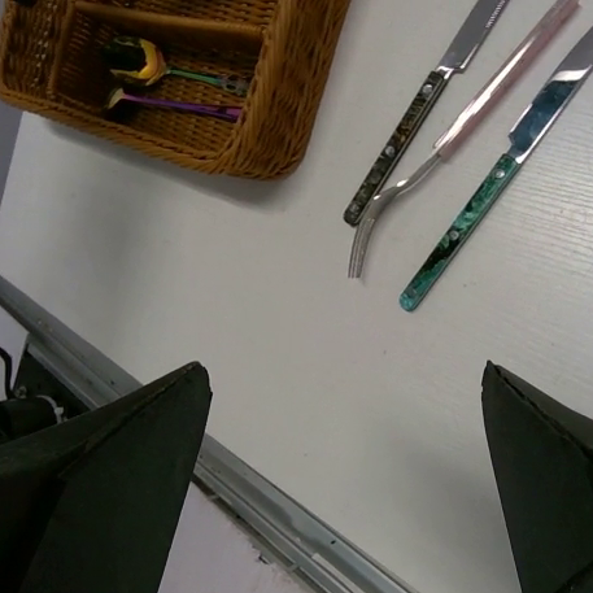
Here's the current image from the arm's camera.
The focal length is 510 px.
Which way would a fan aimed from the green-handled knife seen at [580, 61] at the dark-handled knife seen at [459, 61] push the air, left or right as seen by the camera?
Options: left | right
left

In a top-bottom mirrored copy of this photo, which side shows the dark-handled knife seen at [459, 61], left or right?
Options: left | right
right

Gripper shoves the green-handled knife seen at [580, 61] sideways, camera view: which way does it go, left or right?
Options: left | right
right

